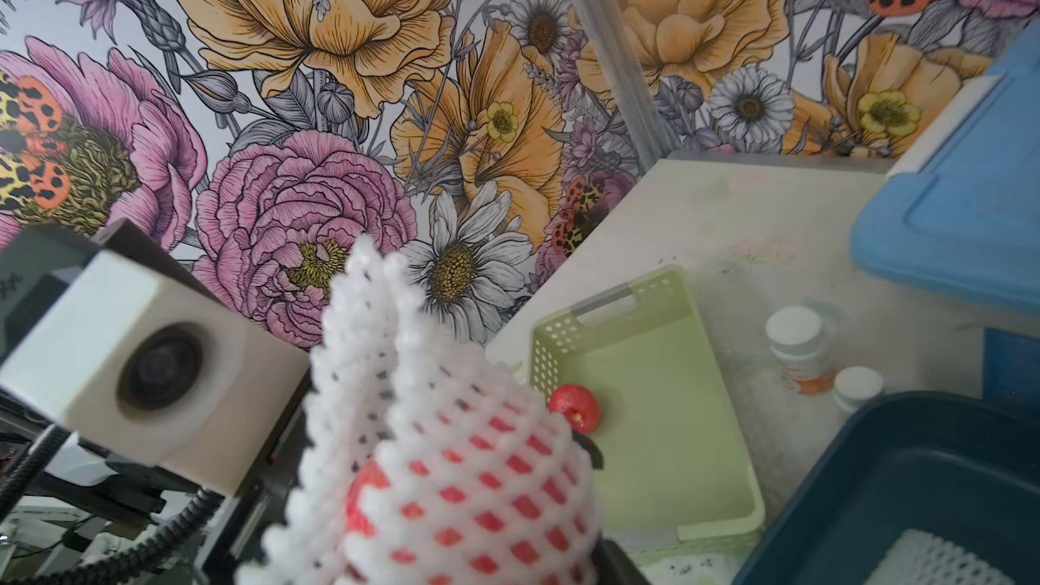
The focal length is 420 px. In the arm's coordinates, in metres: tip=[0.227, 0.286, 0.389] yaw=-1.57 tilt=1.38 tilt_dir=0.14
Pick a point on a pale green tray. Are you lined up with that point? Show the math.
Pale green tray: pixel (642, 446)
Spot straight below the gripper: (466, 557)
Offset right in the image ≈ -0.027 m, ignoring height (the point only appears right of the landing spot because of the viewpoint)
Offset up in the image ≈ 0.243 m
Image right, in the arm's axes = (cos(yaw), sin(yaw)) = (cos(-1.57), sin(-1.57)) = (0.001, -1.000)
Image up, in the arm's axes = (-sin(yaw), cos(yaw)) = (1.000, 0.001)
Move = offset right * image right + offset up * image up = -0.027 * (0.001, -1.000) + 0.243 * (1.000, 0.001) = (0.243, 0.027) m
New position = tip + move = (0.227, 0.286) + (0.243, 0.027) = (0.470, 0.313) m
Length of the move = sqrt(0.243^2 + 0.027^2) = 0.244 m
Lined up (within 0.02 m)? 0.244 >= 0.02, so no
